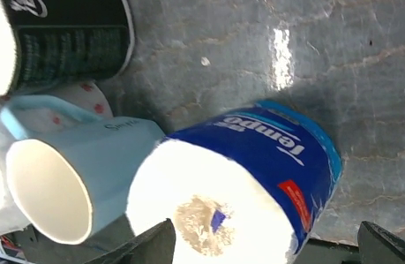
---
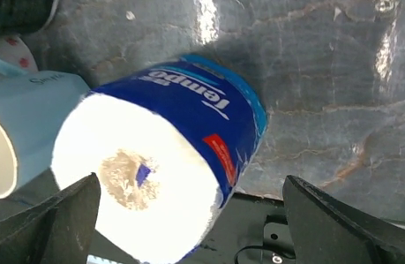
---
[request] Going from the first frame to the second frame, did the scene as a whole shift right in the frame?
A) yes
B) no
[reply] B)
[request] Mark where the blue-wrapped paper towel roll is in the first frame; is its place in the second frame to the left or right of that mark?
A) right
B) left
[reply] B)
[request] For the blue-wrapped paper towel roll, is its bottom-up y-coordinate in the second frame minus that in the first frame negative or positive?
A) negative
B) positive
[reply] B)
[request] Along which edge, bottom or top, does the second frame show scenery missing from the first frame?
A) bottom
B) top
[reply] A)
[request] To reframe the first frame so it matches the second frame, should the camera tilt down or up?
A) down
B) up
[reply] A)
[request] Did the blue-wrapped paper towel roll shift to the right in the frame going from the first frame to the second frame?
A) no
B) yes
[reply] A)
